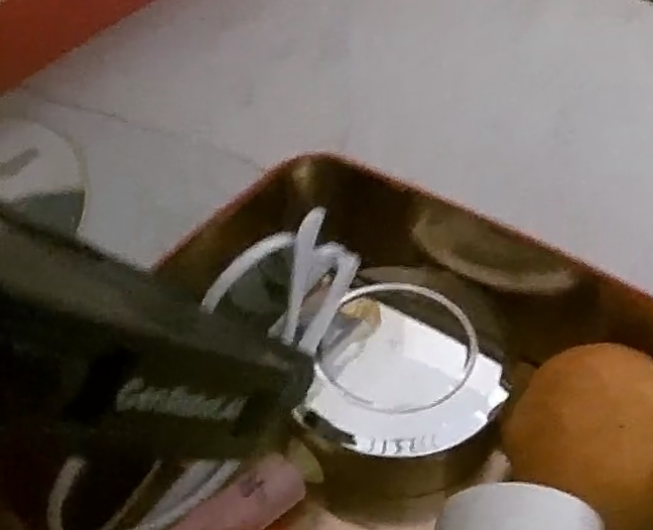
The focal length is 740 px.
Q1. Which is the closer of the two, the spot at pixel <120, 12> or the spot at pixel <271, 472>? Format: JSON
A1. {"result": "spot at pixel <271, 472>"}

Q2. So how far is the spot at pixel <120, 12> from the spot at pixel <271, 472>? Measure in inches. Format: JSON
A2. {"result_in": 15.1}

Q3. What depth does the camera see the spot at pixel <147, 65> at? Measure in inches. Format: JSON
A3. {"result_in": 16.9}

